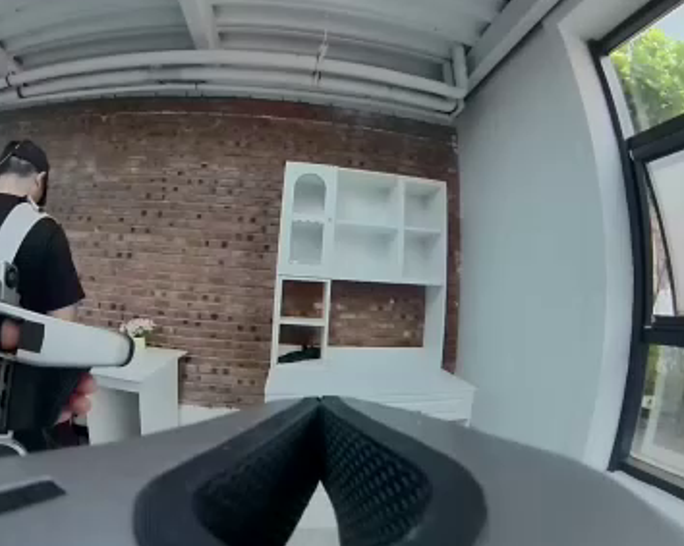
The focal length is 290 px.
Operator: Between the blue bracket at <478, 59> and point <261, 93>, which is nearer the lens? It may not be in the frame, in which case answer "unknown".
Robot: unknown
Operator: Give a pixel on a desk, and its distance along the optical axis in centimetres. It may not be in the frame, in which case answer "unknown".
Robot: <366, 382>, 139 centimetres
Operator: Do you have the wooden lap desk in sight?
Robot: no
